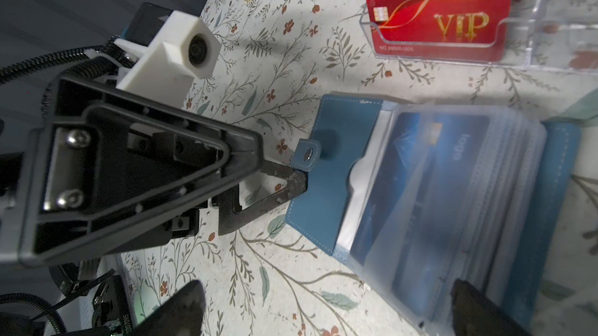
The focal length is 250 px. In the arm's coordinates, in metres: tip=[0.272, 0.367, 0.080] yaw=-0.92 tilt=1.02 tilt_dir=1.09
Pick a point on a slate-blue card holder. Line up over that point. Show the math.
Slate-blue card holder: pixel (325, 182)
Going straight down, the gripper lands at: (375, 288)
Gap right in the picture ≈ -0.032 m
Gap up in the picture ≈ 0.058 m
Picture right, in the arm's axes = (cos(yaw), sin(yaw)) = (cos(-0.92), sin(-0.92)) = (0.606, -0.796)
Picture up, in the arm's axes = (-sin(yaw), cos(yaw)) = (0.796, 0.606)
Move = gap right × picture right + gap up × picture up = -0.032 × (0.606, -0.796) + 0.058 × (0.796, 0.606) = (0.027, 0.061) m
Goal = tip + move = (0.272, 0.367) + (0.027, 0.061) = (0.299, 0.428) m
Distance to move = √(0.027² + 0.061²) = 0.067 m
Lined up before moving (within 0.02 m)? 0.067 ≥ 0.02, so no
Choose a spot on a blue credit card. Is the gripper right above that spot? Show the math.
Blue credit card: pixel (417, 182)
Going straight down, the gripper lands at: (375, 288)
Gap right in the picture ≈ 0.030 m
Gap up in the picture ≈ 0.045 m
Picture right, in the arm's axes = (cos(yaw), sin(yaw)) = (cos(-0.92), sin(-0.92)) = (0.606, -0.796)
Picture up, in the arm's axes = (-sin(yaw), cos(yaw)) = (0.796, 0.606)
Move = gap right × picture right + gap up × picture up = 0.030 × (0.606, -0.796) + 0.045 × (0.796, 0.606) = (0.054, 0.003) m
Goal = tip + move = (0.272, 0.367) + (0.054, 0.003) = (0.326, 0.370) m
Distance to move = √(0.054² + 0.003²) = 0.054 m
Lined up (within 0.02 m)? 0.054 ≥ 0.02, so no
